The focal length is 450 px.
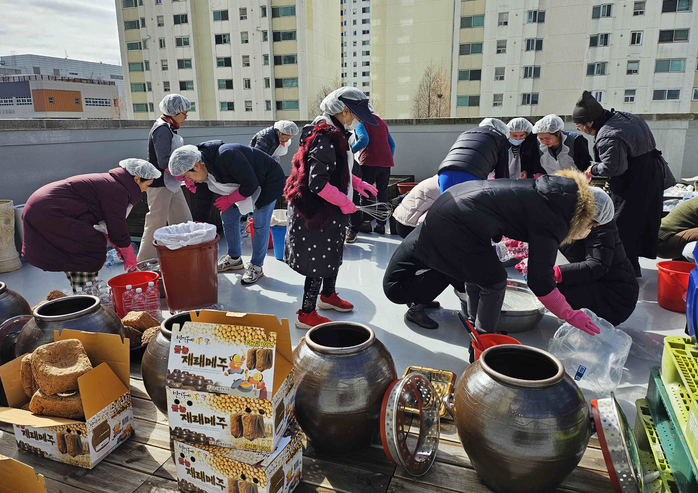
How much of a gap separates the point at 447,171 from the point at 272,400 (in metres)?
2.21

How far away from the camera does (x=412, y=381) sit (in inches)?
63.1

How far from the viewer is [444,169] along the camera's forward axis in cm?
312

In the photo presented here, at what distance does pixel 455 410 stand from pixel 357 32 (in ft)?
285

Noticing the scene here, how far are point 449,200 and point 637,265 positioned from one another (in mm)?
2548

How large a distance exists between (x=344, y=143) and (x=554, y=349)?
1.71m

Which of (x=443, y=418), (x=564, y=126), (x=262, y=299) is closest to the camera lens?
(x=443, y=418)

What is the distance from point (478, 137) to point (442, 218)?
3.97 ft

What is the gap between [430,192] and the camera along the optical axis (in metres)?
3.51

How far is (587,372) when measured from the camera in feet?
7.83

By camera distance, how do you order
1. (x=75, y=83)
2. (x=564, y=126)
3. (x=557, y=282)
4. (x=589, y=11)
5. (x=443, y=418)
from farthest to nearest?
(x=75, y=83)
(x=589, y=11)
(x=564, y=126)
(x=557, y=282)
(x=443, y=418)

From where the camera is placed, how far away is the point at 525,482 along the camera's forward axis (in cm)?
138

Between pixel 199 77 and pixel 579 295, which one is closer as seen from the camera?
pixel 579 295

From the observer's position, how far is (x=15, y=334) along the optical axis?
2102 millimetres

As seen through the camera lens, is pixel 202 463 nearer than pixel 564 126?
Yes

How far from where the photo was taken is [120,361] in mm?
1736

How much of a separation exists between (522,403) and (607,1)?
28125 millimetres

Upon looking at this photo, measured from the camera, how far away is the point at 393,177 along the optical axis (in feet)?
24.4

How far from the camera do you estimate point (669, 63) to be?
75.8ft

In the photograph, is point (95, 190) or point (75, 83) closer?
point (95, 190)

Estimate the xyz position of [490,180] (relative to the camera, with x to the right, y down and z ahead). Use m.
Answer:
(0.73, -0.34, 2.33)

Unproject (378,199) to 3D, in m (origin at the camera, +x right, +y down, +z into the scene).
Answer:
(0.36, -0.59, 5.59)

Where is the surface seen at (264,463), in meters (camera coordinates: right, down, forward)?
(-0.25, 0.64, 1.32)
